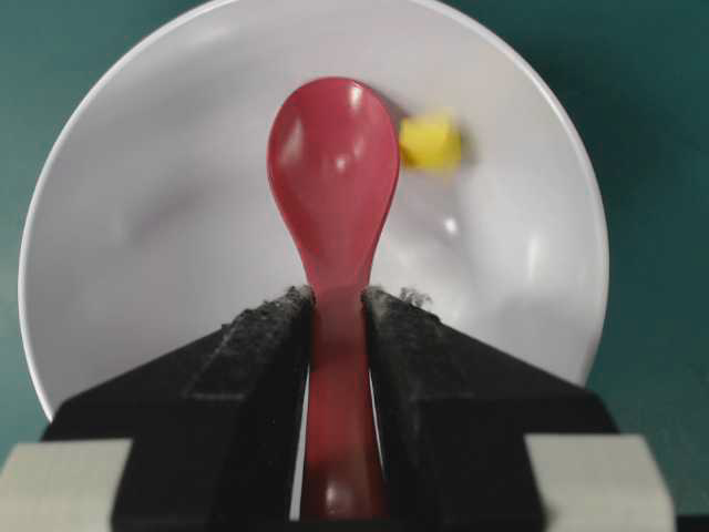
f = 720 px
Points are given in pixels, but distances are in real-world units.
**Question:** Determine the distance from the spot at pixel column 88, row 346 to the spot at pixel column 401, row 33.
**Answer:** ~12.4 cm.

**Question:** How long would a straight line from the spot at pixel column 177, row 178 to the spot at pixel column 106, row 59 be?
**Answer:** ~7.6 cm.

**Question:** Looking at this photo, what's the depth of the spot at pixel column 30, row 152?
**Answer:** ~27.4 cm.

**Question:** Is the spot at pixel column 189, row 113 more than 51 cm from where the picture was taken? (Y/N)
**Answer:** N.

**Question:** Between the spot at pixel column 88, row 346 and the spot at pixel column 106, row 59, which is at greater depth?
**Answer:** The spot at pixel column 106, row 59.

